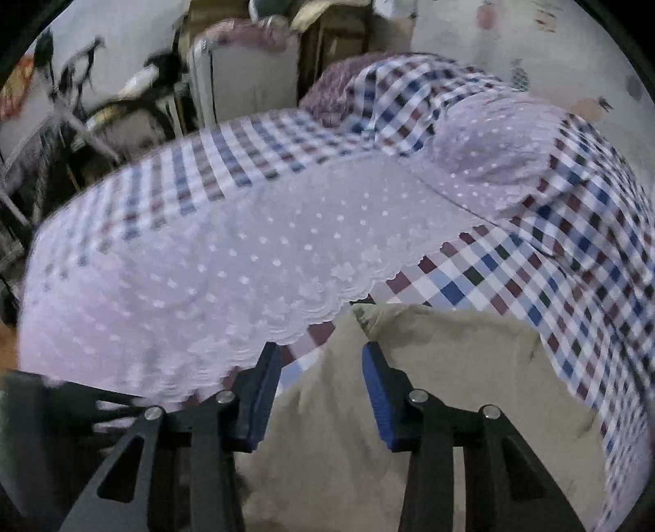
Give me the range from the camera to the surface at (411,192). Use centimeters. Around 37.9 centimeters.
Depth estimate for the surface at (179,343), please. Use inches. Around 8.9 inches.
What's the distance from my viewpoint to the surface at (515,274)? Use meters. Around 0.286 meters.
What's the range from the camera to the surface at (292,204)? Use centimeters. Around 34.6 centimeters.
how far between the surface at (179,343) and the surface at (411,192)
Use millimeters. Around 393 millimeters.
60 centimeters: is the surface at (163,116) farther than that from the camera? Yep.
